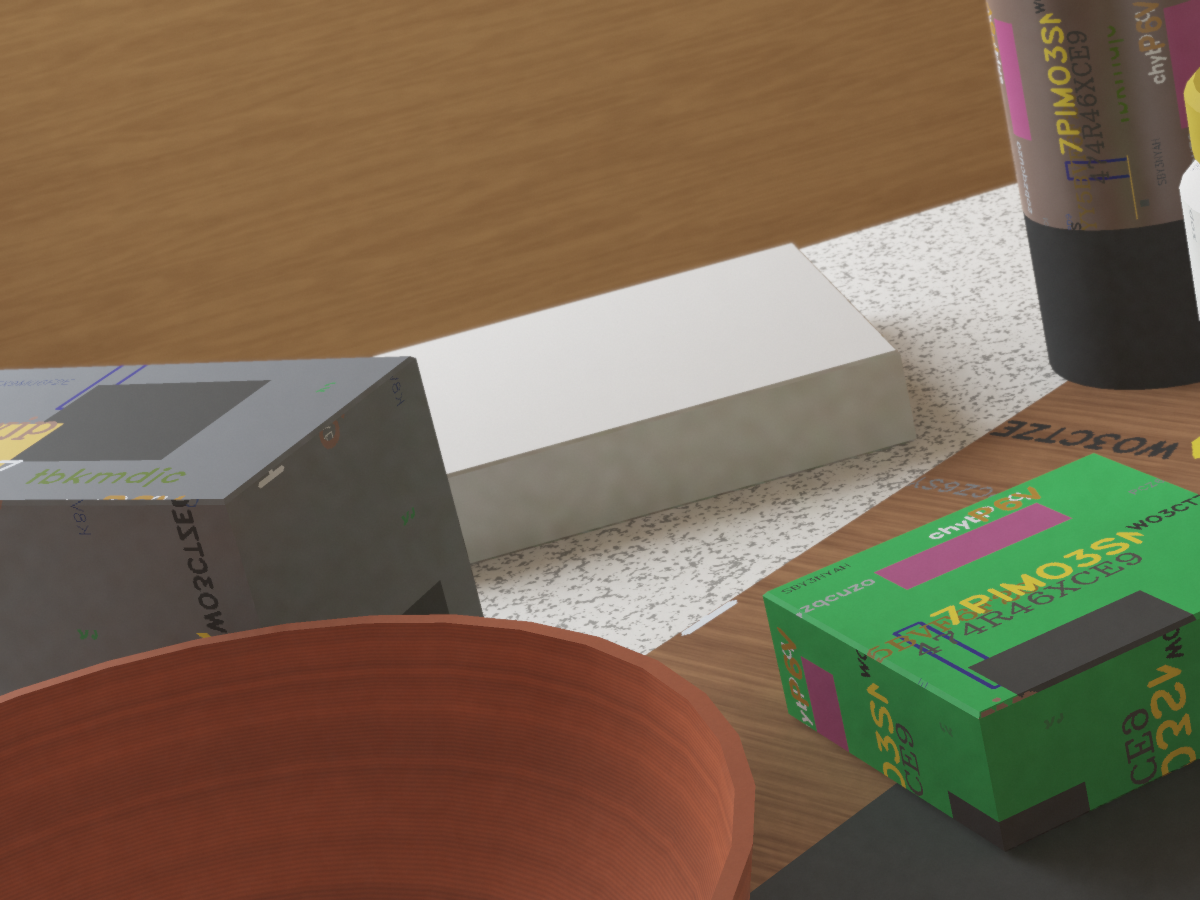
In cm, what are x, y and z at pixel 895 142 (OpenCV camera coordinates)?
(30.8, -32.0, 288.9)

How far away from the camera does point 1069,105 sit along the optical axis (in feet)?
2.06

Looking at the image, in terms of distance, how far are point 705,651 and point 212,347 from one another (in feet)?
7.47

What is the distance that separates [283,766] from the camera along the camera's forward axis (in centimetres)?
48.4

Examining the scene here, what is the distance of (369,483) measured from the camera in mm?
533

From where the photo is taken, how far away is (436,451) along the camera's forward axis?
553 mm

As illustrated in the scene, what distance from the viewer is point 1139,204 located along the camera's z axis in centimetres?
63.0

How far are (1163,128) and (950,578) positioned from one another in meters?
0.16

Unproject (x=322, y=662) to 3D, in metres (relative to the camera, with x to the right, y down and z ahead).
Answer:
(-0.048, 0.037, 0.482)

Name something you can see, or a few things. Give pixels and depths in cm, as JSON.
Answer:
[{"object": "box", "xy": [1011, 649], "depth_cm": 48.1}]

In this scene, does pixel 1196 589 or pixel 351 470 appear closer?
pixel 1196 589

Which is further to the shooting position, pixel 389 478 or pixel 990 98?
pixel 990 98

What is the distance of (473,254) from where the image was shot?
2831mm

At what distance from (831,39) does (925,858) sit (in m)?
2.42

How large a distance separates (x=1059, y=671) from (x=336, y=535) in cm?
14.0

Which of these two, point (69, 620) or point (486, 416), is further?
point (486, 416)

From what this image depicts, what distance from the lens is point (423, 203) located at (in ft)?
9.20

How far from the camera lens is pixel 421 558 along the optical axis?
54.8 centimetres
